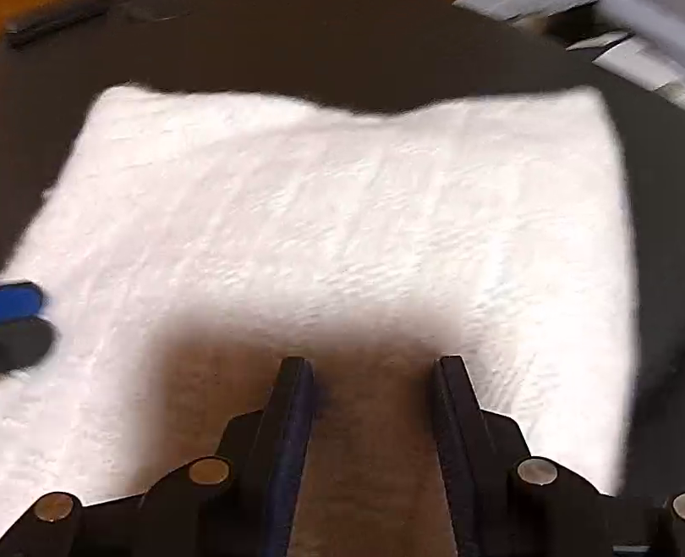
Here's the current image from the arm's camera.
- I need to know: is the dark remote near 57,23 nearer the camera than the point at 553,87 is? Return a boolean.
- False
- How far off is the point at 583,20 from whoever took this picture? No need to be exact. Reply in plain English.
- 82 cm or so.
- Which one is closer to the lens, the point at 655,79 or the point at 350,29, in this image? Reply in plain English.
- That would be the point at 350,29.
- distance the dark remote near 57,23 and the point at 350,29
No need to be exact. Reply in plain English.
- About 39 cm apart.
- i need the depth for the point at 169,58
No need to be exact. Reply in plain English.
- About 48 cm.
